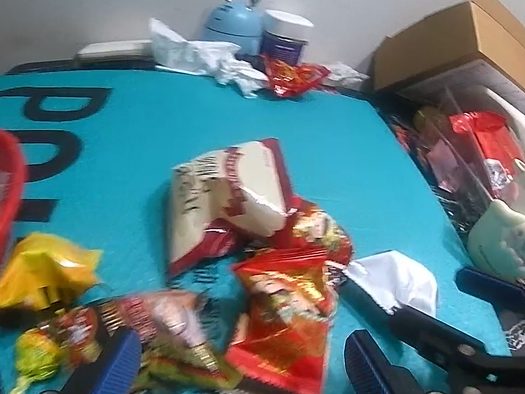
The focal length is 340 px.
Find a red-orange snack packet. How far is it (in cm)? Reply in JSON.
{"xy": [278, 346], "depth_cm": 15.1}
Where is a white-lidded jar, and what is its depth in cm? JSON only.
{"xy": [284, 30], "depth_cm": 40.1}
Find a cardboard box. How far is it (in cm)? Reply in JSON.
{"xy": [469, 43], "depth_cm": 28.6}
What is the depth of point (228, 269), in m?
0.224
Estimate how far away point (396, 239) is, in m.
0.271
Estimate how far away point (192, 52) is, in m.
0.385
